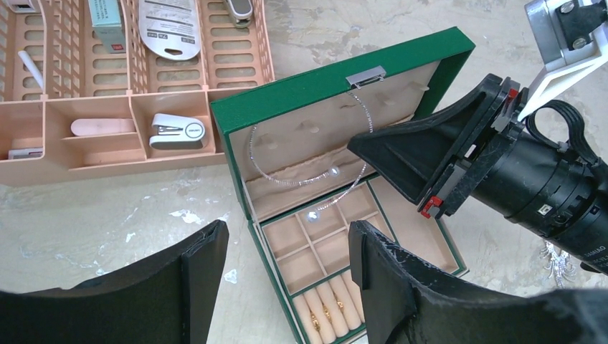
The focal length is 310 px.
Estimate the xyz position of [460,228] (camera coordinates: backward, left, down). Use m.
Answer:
(-0.463, -0.230, 0.080)

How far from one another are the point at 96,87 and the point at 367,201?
1.286 ft

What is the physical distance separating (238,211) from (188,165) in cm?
8.7

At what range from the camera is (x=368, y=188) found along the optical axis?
0.39 meters

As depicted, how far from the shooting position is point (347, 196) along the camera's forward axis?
0.39 meters

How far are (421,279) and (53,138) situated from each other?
38.6cm

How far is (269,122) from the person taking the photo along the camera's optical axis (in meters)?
0.25

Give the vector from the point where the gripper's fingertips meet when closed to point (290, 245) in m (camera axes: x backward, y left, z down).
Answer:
(-0.219, 0.014, 0.059)

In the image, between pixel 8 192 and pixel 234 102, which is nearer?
pixel 234 102

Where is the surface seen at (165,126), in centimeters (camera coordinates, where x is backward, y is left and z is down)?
(-36.7, 17.1, -5.8)

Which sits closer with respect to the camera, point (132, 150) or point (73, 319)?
point (73, 319)

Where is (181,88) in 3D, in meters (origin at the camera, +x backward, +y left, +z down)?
(-0.431, 0.178, -0.122)

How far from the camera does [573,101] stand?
0.58 metres

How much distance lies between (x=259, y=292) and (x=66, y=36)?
0.40m

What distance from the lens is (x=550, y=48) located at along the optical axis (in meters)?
0.17

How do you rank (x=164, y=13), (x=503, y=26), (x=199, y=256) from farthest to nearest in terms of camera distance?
(x=503, y=26)
(x=164, y=13)
(x=199, y=256)

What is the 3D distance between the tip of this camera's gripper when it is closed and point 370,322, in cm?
5.4

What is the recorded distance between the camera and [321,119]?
28.1 centimetres

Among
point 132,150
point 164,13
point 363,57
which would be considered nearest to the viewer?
point 363,57

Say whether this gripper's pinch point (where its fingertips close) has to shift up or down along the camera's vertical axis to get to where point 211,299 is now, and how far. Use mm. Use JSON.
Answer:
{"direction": "down", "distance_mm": 24}

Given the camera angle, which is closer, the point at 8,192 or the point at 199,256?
the point at 199,256

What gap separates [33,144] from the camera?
37.3cm

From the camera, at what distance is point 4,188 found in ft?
1.19

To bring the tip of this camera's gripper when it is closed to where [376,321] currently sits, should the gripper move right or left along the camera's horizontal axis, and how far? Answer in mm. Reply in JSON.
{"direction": "right", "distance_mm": 31}

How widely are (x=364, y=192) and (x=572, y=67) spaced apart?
0.832 ft

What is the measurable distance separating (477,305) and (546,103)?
187 mm

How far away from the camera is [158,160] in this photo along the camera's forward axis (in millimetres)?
366
